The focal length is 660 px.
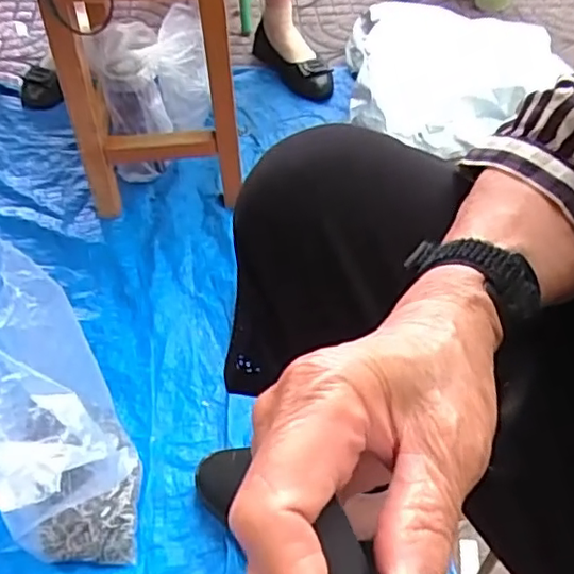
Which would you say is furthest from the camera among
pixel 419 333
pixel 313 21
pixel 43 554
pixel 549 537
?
pixel 313 21

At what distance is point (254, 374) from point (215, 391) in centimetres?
26.4

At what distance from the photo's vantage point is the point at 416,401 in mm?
197

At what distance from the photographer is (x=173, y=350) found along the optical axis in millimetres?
846

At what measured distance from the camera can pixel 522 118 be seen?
0.340m

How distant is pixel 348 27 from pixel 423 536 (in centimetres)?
133.6

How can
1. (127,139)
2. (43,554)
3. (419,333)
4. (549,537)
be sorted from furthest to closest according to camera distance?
1. (127,139)
2. (43,554)
3. (549,537)
4. (419,333)

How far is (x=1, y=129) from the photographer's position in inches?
43.90

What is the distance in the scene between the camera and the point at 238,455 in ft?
2.433

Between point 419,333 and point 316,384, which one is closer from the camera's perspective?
point 316,384

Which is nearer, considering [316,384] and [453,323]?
[316,384]

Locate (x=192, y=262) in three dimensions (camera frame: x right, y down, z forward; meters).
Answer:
(-0.135, -0.036, 0.955)

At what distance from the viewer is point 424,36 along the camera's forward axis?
1154mm

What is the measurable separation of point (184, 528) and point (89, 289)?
36.3 cm

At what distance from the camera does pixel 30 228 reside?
38.55 inches

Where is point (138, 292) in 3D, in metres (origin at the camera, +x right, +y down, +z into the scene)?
(-0.199, 0.008, 0.897)

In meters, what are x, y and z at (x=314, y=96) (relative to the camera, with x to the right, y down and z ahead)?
(0.049, -0.345, 1.193)

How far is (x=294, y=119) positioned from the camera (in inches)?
45.36

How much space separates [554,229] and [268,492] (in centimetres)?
20.0

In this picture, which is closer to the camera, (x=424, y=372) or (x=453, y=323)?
(x=424, y=372)

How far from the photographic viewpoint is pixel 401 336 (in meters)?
0.218

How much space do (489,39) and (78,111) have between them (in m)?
0.747

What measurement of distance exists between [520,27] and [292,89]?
456 millimetres
